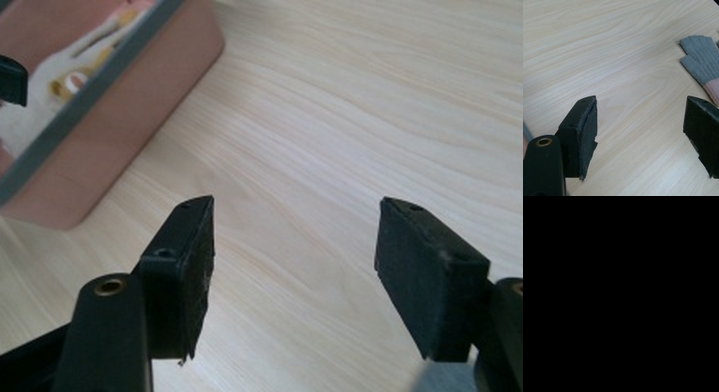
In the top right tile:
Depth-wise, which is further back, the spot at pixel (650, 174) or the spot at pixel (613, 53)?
Ranking the spot at pixel (650, 174) and the spot at pixel (613, 53) by depth, the farther comes out as the spot at pixel (613, 53).
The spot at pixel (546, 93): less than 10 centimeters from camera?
no
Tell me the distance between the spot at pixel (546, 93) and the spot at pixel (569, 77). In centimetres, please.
Measured in 3D, the distance from the spot at pixel (546, 93) to the spot at pixel (569, 77) is 4.0 centimeters.
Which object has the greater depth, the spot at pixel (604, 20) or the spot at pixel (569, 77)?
Between the spot at pixel (604, 20) and the spot at pixel (569, 77), the greater distance from the camera belongs to the spot at pixel (604, 20).
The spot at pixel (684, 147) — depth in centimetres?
The distance between the camera and the spot at pixel (684, 147) comes out to 26.7 centimeters.
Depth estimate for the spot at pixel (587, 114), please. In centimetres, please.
The photo places the spot at pixel (587, 114) at a depth of 8.3 centimeters.
